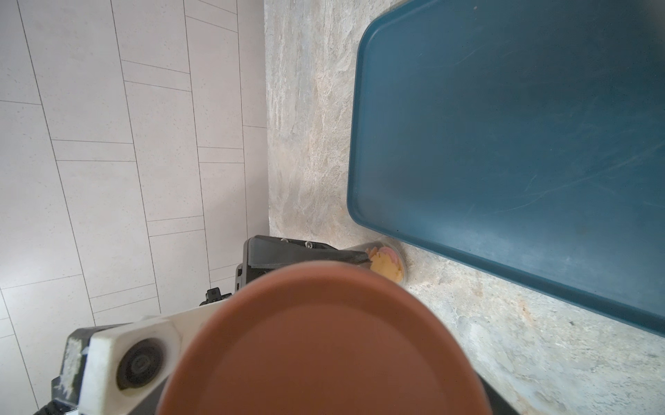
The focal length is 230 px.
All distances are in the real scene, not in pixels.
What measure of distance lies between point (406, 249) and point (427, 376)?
296 mm

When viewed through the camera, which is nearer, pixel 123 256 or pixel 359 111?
pixel 359 111

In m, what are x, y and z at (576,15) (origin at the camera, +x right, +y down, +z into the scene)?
(0.199, -0.150, 0.184)

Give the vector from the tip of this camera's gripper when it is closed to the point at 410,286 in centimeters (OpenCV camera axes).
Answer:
(13.2, 4.2, 25.1)

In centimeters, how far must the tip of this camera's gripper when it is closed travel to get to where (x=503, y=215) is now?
24.1

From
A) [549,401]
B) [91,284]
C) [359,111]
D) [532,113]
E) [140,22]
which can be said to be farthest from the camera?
[91,284]

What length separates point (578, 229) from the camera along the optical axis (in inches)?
7.81

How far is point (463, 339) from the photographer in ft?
0.969

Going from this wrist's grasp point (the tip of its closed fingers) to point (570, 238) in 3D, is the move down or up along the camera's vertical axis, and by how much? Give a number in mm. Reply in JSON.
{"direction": "up", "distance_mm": 36}

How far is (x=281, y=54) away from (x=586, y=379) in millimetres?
682

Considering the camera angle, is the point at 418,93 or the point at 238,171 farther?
the point at 238,171

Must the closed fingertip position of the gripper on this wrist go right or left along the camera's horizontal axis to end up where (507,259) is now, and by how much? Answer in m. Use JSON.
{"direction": "right", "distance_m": 0.193}

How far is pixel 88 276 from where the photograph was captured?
21.51 inches

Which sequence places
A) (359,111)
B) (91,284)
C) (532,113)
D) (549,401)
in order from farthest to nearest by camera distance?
(91,284) > (359,111) > (549,401) > (532,113)

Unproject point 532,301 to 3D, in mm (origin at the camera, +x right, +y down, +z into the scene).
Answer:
(212, 76, 233)

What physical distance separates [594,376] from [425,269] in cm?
16.6

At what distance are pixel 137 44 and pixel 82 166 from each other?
0.898 feet

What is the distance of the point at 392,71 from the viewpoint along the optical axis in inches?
12.50

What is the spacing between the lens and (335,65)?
0.407 metres

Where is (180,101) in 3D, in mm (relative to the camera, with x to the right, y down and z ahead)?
(-346, -271, 572)

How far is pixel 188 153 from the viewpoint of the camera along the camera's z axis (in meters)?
0.606

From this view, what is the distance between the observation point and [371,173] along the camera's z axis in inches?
14.62

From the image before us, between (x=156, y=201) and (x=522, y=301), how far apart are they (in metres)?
0.728

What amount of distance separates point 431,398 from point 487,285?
0.844 ft

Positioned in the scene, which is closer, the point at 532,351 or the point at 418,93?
the point at 532,351

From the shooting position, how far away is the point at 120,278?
58.2 cm

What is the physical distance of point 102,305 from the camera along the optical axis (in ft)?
1.879
